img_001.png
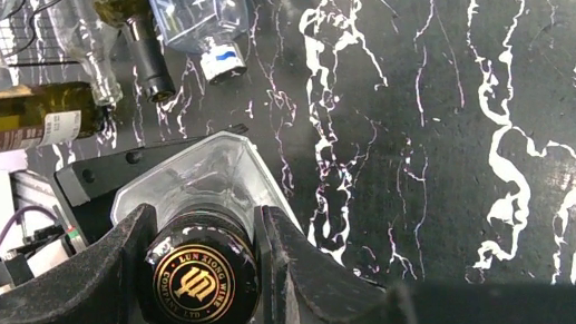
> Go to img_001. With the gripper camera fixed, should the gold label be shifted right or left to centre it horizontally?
right
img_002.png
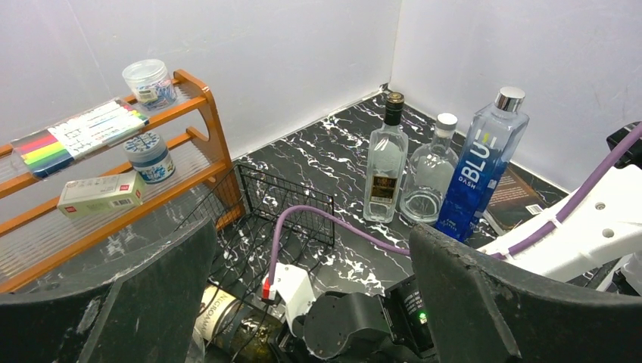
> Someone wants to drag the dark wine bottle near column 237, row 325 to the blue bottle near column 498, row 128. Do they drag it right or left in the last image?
right
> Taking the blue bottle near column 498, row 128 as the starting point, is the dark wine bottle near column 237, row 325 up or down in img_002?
down
